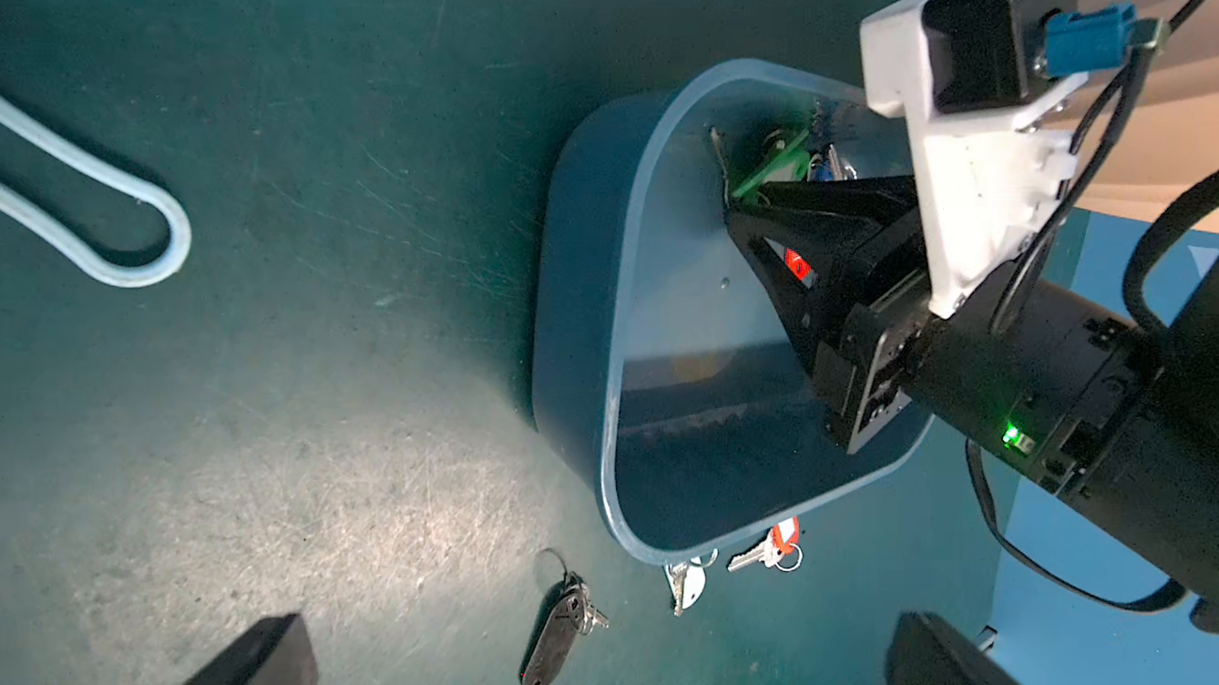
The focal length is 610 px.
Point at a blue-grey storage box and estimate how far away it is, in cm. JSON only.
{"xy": [676, 409], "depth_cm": 29.7}
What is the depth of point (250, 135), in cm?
17.0
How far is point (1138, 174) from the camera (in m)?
0.313
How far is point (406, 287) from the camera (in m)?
0.206
